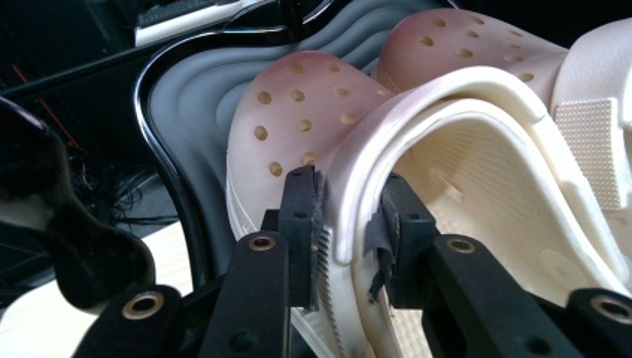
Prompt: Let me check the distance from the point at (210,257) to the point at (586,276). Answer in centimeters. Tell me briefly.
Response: Best guess: 17.5 centimeters.

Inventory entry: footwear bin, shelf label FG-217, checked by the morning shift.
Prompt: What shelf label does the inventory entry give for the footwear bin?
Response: FG-217

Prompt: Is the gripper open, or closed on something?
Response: Closed on part of a clog

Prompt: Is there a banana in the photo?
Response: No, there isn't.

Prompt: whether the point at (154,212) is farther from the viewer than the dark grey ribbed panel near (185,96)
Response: Yes.

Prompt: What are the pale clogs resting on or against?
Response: They are in a dark grey, ridged tray-like piece with a shiny black rim.

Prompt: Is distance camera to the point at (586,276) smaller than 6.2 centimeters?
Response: No.

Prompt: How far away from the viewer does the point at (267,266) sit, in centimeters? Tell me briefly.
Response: The camera is 6.4 centimeters from the point at (267,266).

